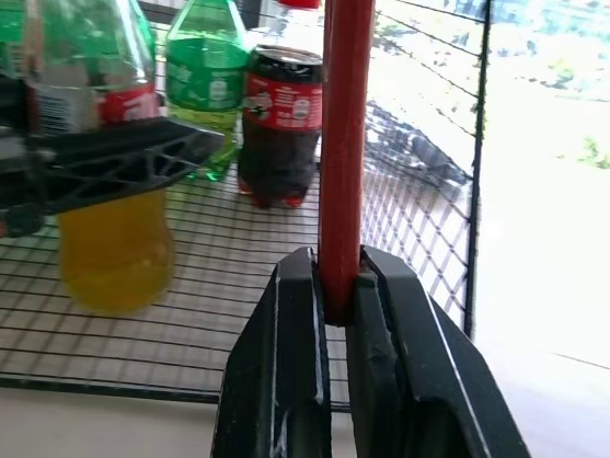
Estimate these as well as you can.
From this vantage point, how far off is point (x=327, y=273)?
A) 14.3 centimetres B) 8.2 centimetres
B)
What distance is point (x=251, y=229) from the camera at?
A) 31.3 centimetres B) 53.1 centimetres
A)
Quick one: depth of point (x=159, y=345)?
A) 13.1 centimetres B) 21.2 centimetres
B)
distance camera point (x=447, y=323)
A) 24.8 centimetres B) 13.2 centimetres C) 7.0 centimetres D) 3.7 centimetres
C)
